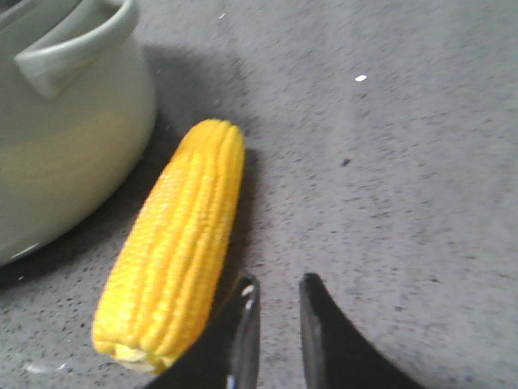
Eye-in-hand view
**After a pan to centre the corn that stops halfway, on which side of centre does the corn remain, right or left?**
left

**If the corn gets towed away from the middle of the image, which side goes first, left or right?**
left

